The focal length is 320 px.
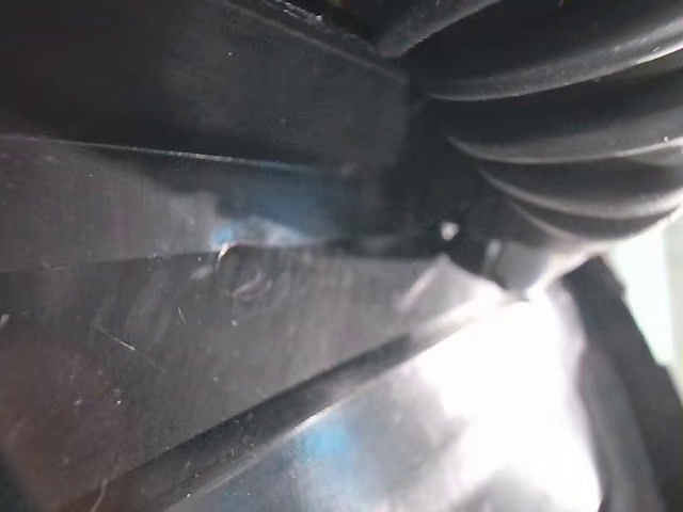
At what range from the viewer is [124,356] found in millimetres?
65

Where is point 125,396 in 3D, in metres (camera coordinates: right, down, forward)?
(-0.046, 0.026, 0.065)

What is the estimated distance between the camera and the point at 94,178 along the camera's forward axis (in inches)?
2.43

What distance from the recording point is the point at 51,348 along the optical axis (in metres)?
0.059

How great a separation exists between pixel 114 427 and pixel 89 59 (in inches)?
2.63

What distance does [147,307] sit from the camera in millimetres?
68

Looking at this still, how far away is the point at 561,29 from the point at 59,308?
91 mm

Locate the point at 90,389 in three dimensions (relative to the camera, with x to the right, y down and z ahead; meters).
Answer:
(-0.050, 0.023, 0.062)

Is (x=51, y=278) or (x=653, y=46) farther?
(x=51, y=278)

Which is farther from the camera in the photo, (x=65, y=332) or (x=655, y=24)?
(x=65, y=332)

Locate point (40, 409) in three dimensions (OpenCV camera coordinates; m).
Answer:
(-0.056, 0.025, 0.057)

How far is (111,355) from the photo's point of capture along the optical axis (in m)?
0.064

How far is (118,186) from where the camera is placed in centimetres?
6.5

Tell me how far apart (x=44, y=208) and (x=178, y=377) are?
0.135 feet

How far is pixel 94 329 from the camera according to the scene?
6.2 cm

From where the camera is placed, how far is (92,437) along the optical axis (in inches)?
2.41

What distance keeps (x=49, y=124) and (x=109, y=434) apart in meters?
0.058

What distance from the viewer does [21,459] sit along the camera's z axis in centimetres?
5.5

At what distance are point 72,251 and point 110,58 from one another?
0.035 metres

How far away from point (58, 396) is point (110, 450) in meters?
0.015

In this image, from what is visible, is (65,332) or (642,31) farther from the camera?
(65,332)
